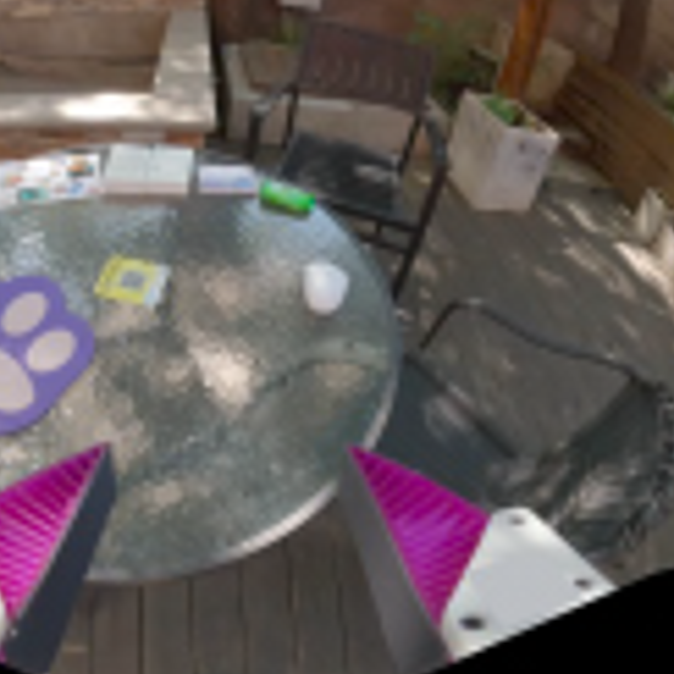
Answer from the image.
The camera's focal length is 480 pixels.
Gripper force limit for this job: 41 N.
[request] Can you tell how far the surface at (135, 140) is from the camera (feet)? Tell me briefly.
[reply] Relative to the camera, the surface at (135, 140) sits at a depth of 4.8 feet.
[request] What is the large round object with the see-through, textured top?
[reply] It is a round glass patio table.
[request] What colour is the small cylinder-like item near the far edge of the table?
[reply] It is bright green.
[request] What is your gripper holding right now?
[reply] Nothing; it's open and empty.
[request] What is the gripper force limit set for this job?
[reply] 41 N
